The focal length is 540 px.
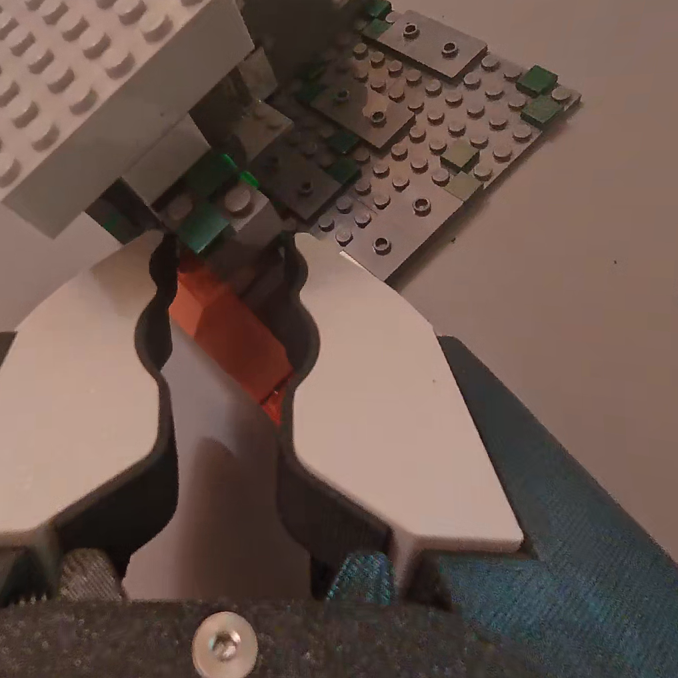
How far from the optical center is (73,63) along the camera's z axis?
7.8 cm

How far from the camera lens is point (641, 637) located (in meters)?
0.065

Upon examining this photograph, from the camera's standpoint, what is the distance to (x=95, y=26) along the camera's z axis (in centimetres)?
7.9

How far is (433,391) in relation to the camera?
0.290 feet

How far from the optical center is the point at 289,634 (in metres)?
0.054

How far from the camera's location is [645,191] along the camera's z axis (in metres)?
0.156

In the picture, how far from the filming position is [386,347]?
0.095 m

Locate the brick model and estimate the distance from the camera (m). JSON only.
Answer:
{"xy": [218, 27], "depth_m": 0.081}

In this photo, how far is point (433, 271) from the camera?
160mm
